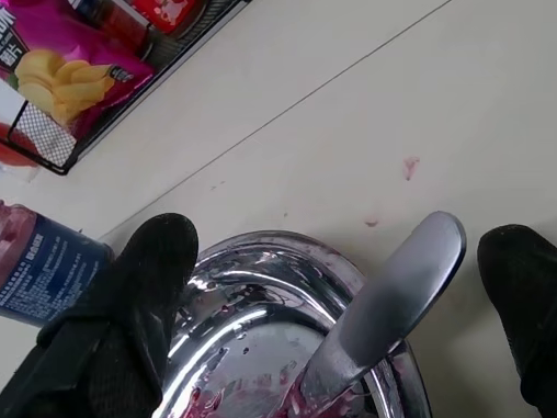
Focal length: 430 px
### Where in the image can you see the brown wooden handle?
no brown wooden handle in this image

